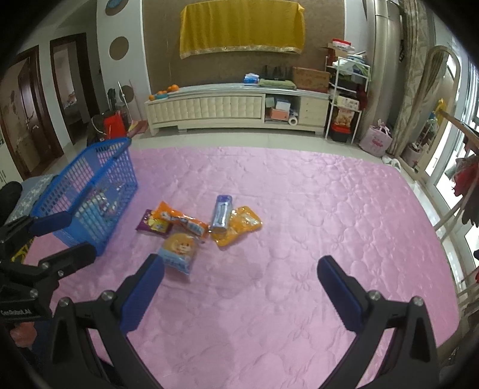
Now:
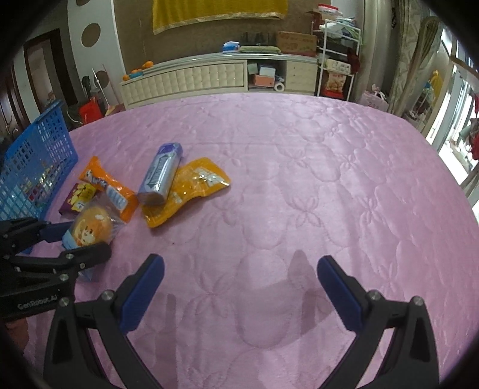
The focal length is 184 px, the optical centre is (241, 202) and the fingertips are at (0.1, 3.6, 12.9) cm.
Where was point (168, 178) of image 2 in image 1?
[227, 219]
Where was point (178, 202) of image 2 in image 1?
[234, 233]
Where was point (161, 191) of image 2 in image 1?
[226, 227]
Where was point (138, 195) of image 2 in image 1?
[211, 227]
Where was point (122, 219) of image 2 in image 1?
[201, 240]
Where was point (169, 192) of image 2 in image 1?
[228, 227]
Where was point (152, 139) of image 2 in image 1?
[206, 184]
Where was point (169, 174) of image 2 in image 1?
[227, 216]
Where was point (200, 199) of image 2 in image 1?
[246, 232]
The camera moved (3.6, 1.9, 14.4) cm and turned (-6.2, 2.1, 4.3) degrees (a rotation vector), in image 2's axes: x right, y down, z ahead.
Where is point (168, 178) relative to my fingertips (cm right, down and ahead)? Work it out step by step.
In image 1: (227, 219)
Lens distortion: too large to triangulate
Depth by eye ≈ 15.8 cm
Right of the camera ≈ -6.7 cm
Down from the camera ≈ -2.2 cm
Offset = (right, down, depth) - fingertips = (-6.7, -2.2, 15.8) - (0.1, 3.6, 12.9) = (-6.8, -5.8, 2.9) cm
Would closing now pinch that exact spot? no
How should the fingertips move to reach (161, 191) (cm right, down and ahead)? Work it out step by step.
In image 1: (226, 227)
Lens distortion: too large to triangulate
Depth by eye ≈ 14.6 cm
Right of the camera ≈ -6.8 cm
Down from the camera ≈ -0.9 cm
Offset = (right, down, depth) - fingertips = (-6.8, -0.9, 14.6) - (0.1, 3.6, 12.9) = (-6.9, -4.5, 1.7) cm
Would closing now pinch that exact spot? no
